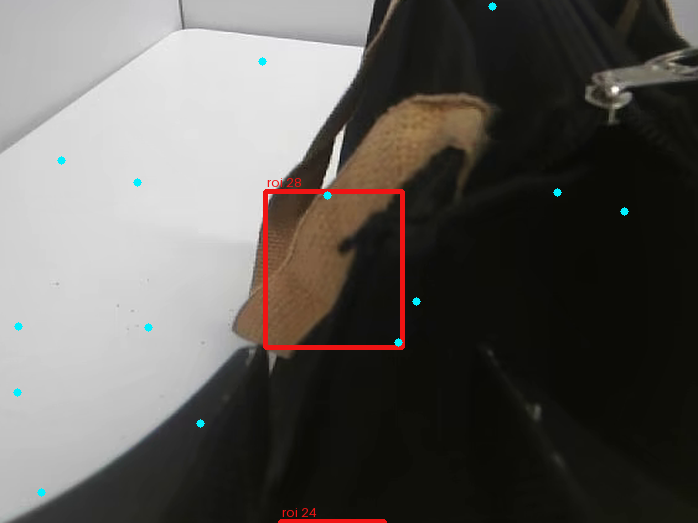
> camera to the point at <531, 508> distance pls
8.4 cm.
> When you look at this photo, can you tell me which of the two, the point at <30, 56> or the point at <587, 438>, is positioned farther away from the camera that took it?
The point at <30, 56>.
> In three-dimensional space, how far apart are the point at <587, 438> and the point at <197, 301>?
24.7 cm.
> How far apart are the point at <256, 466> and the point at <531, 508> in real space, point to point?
4.7 cm.
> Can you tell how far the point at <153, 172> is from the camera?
40.7 cm.
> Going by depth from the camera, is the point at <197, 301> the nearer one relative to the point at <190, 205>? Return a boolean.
True
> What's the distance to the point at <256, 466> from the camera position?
10.8 cm.
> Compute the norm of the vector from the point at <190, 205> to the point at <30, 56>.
17.8 cm.
